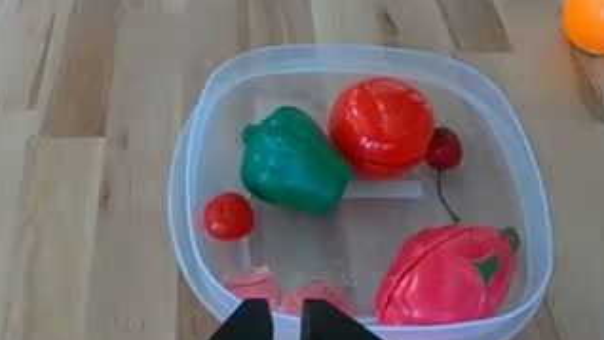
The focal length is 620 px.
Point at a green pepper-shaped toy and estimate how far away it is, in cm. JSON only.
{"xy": [297, 173], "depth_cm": 30.5}
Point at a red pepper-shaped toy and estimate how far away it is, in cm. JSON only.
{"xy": [449, 278], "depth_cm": 26.6}
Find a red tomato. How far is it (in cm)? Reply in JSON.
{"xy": [380, 120], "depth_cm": 31.0}
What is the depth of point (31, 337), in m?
0.30
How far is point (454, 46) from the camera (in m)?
0.42
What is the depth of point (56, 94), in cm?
38.2
